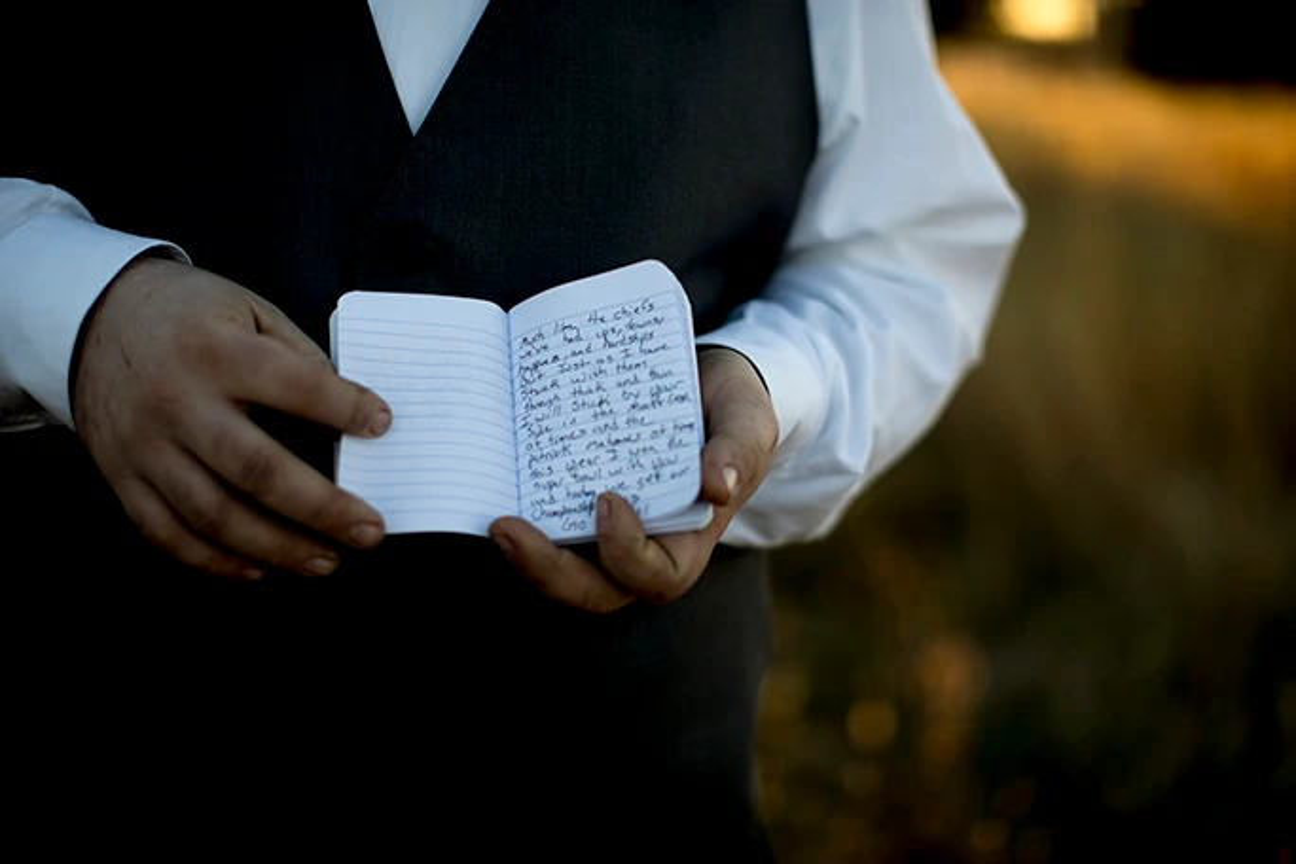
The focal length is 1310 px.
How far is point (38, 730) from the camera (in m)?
0.745
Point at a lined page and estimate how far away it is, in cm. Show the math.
Position in the image: (607, 400)
Edge pixels: (592, 535), (612, 271)
Apparent size = √((612 − 592)² + (535 − 271)²) = 265 px
Physical size ≈ 12.8 cm
Distance from the camera = focal length × physical size / apparent size = 1310 × 12.8 / 265 = 63.3 cm
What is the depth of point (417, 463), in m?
0.615
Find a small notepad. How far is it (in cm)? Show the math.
Position in the image: (527, 406)
Edge pixels: (342, 440), (698, 402)
Apparent size = √((698 − 342)² + (440 − 402)²) = 358 px
Physical size ≈ 17.2 cm
Distance from the camera = focal length × physical size / apparent size = 1310 × 17.2 / 358 = 62.9 cm
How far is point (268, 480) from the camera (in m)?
0.575
